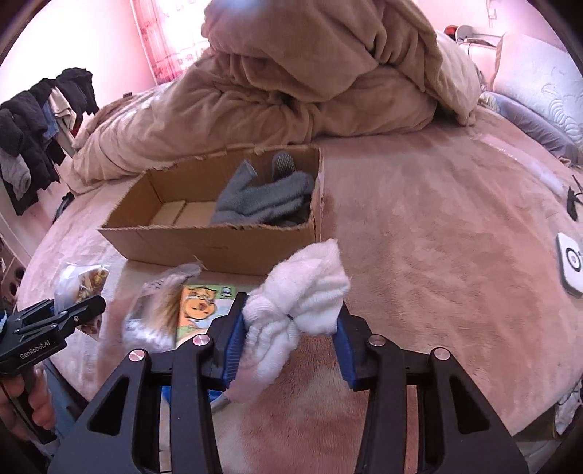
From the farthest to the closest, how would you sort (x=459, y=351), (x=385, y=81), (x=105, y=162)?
1. (x=105, y=162)
2. (x=385, y=81)
3. (x=459, y=351)

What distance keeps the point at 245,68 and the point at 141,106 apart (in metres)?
0.322

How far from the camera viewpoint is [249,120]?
370mm

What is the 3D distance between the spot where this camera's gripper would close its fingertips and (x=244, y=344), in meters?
0.040

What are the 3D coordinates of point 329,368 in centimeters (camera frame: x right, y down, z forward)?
(2.9, 9.2, 13.9)

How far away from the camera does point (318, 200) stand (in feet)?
0.579

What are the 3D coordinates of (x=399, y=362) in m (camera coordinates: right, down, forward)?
(0.039, 0.043, 0.063)

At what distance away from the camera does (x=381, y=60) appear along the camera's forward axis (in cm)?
29.0

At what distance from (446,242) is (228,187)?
23.8 centimetres

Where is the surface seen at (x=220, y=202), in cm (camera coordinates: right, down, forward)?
(-7.1, -3.9, 22.8)

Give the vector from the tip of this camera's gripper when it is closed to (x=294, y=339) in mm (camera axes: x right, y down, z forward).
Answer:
(2, 12, -28)

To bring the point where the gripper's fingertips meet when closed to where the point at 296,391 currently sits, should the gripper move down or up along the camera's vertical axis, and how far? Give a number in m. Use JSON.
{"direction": "down", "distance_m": 0.071}

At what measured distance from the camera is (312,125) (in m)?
0.375

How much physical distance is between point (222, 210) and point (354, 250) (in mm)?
136

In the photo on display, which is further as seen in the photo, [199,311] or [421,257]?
[421,257]

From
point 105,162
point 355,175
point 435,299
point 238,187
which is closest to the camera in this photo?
point 435,299

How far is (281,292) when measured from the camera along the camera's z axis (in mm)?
98

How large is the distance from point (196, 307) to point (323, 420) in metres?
0.124

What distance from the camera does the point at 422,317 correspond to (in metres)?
0.145

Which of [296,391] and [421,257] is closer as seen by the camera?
[296,391]

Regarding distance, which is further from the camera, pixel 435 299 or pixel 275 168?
pixel 275 168

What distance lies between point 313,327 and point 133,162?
0.560 meters

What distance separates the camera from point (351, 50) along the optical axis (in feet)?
0.788

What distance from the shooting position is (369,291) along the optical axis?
17.2cm

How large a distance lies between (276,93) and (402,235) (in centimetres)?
34.3

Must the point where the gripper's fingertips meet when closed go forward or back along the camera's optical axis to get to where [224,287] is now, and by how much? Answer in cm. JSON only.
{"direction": "forward", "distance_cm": 4.7}

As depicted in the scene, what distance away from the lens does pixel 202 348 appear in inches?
2.85
